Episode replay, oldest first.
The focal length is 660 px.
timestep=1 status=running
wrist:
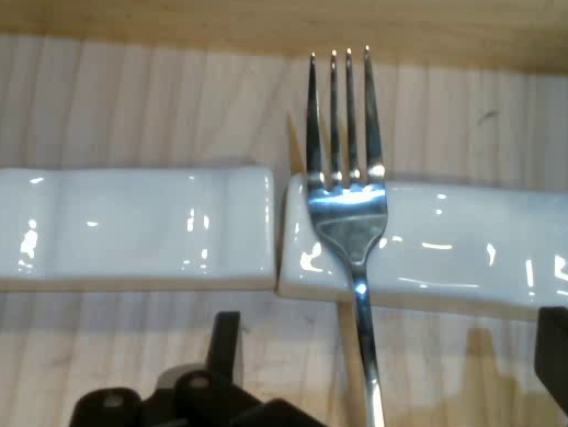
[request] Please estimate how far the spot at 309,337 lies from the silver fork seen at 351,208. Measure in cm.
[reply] 5.1 cm.
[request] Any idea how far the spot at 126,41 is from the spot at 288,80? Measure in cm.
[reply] 6.7 cm.
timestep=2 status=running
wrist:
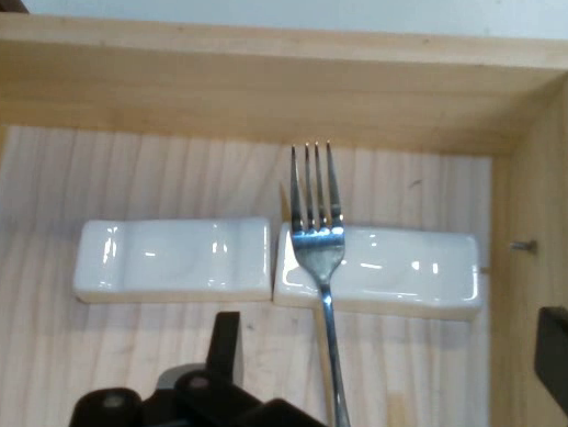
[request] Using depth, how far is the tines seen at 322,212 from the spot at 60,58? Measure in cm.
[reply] 15.2 cm.
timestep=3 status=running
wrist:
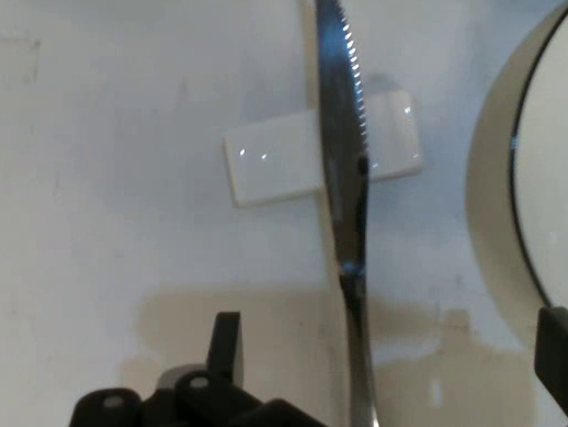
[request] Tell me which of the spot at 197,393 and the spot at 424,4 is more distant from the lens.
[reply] The spot at 424,4.
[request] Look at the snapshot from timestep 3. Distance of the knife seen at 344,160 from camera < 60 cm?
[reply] Yes.
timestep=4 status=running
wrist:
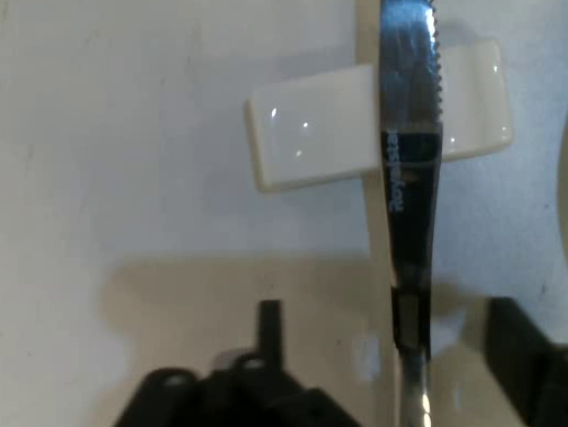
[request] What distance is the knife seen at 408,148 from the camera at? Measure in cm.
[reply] 19.4 cm.
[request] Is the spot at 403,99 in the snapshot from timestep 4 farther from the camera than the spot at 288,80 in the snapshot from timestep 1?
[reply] No.
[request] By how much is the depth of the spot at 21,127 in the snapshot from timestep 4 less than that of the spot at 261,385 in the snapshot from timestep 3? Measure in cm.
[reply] 4.6 cm.
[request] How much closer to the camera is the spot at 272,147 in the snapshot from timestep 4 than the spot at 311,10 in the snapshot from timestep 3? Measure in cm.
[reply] 6.8 cm.
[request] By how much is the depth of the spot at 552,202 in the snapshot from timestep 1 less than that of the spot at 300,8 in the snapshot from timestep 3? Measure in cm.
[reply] 4.3 cm.
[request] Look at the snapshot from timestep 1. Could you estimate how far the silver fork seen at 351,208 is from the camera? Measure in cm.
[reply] 22.4 cm.
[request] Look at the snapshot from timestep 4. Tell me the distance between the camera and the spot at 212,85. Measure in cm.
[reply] 21.7 cm.
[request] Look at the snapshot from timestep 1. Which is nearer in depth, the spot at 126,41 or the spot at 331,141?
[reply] The spot at 331,141.
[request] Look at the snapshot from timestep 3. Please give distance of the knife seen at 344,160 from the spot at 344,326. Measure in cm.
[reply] 6.7 cm.
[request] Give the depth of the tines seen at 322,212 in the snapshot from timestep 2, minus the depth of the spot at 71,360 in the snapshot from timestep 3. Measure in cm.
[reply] 6.2 cm.
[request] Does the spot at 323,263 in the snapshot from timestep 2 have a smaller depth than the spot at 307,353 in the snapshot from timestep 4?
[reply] No.
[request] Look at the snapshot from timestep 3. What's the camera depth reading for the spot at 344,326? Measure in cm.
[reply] 26.7 cm.
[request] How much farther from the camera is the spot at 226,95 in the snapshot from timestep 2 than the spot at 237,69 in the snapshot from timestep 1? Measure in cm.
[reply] 8.1 cm.
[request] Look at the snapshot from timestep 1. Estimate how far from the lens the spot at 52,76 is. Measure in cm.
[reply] 26.6 cm.
